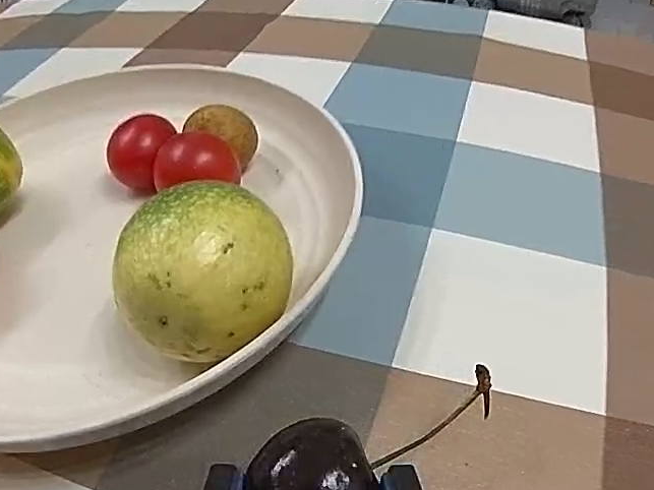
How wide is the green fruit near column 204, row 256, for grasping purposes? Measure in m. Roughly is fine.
Approximately 0.05 m.
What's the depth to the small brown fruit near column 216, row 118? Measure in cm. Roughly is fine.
Approximately 25 cm.
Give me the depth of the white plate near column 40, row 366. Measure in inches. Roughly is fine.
Approximately 8 in.
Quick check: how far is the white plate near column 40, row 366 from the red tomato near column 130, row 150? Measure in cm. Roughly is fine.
Approximately 10 cm.
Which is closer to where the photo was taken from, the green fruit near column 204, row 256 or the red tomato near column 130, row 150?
The green fruit.
